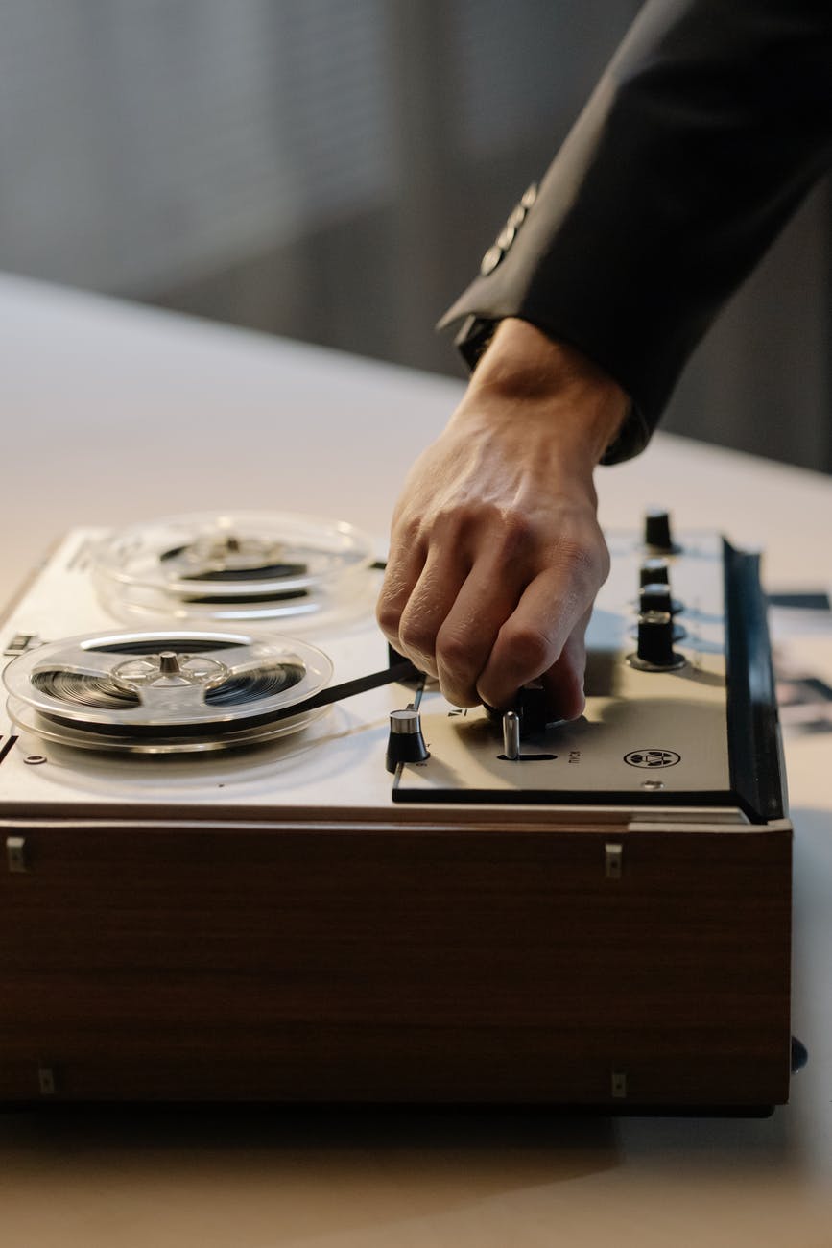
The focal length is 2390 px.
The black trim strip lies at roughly 1.008m from the camera.
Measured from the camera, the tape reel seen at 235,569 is 1.176m away.
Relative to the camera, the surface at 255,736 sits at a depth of 0.927m.
